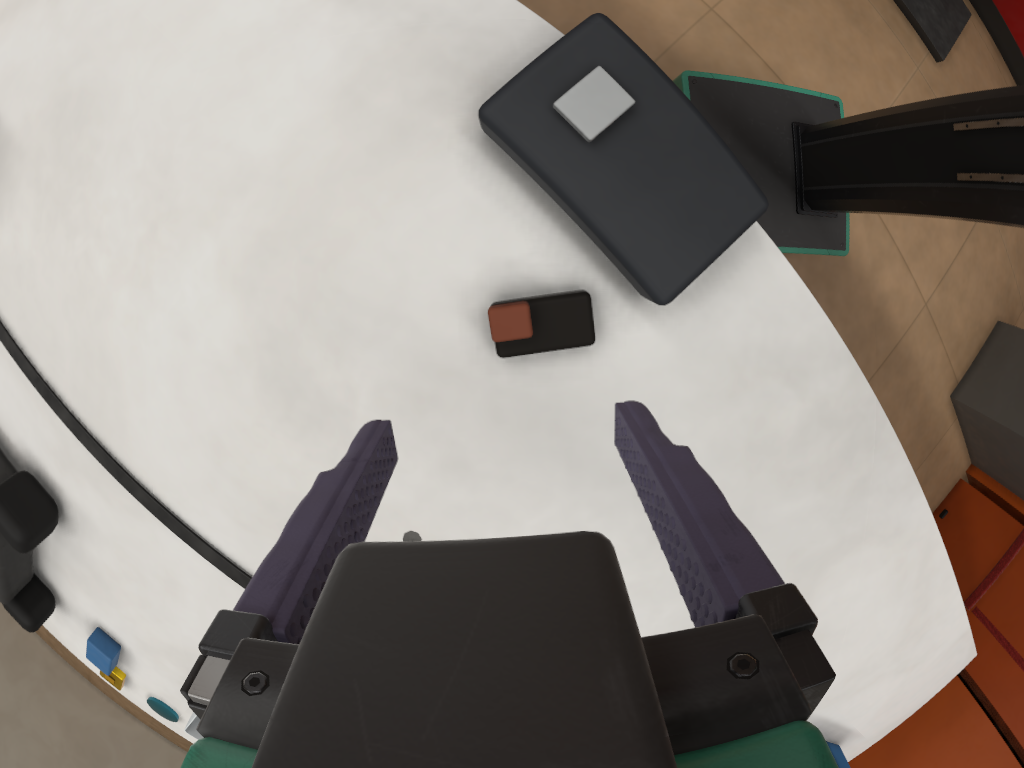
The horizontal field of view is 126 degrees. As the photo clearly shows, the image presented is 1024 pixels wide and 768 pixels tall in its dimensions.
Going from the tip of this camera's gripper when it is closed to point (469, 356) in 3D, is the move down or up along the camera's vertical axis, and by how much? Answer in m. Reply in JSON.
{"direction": "up", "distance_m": 0.043}

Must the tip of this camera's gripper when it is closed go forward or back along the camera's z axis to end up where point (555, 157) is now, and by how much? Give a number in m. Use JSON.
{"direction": "forward", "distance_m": 0.151}

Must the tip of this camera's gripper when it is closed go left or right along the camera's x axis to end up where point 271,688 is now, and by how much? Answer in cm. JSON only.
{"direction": "left", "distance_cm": 3.1}

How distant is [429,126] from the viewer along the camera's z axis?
1.188 feet

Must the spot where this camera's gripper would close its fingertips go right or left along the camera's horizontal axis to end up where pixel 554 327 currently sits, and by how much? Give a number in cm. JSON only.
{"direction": "right", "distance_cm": 4.0}

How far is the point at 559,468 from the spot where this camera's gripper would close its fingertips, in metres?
0.315

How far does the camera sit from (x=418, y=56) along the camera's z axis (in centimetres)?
33.9

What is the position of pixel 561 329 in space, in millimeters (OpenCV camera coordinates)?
(43, -47, 401)

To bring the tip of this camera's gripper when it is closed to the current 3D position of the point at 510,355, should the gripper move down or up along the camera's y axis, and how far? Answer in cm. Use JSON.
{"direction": "up", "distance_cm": 4.3}

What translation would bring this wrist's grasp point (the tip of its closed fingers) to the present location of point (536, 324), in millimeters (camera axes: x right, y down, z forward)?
(24, -69, 232)

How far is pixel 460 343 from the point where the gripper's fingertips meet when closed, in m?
0.269

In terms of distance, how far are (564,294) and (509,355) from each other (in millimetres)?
72

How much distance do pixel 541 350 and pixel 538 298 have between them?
46mm

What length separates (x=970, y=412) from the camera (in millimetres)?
1169

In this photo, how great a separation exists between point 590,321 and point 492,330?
0.087 m

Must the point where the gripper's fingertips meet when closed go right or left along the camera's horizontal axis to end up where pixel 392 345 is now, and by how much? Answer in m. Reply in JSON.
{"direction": "left", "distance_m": 0.110}

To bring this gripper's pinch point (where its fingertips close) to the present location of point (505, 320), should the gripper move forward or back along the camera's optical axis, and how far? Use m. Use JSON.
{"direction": "forward", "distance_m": 0.212}

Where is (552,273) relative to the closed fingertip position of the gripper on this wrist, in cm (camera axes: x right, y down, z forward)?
(3.9, -11.6, 23.9)

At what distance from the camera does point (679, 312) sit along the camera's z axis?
41.9cm

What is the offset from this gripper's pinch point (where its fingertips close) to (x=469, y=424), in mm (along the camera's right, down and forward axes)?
(-39, 22, 286)
